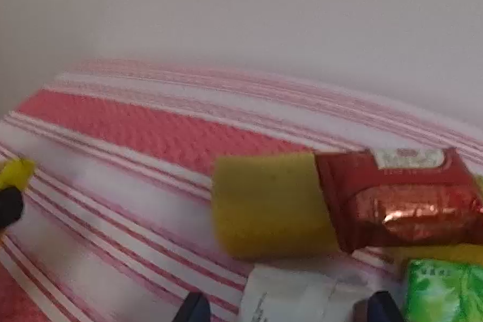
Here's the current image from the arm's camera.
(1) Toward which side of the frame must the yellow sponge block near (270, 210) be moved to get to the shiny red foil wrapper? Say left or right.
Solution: right
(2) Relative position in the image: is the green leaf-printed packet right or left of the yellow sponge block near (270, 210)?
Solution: right
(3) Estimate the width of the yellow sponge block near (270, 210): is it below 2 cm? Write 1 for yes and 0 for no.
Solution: 0
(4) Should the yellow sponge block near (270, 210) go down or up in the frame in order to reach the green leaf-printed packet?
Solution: down
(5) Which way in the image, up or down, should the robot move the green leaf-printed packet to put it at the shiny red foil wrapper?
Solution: up
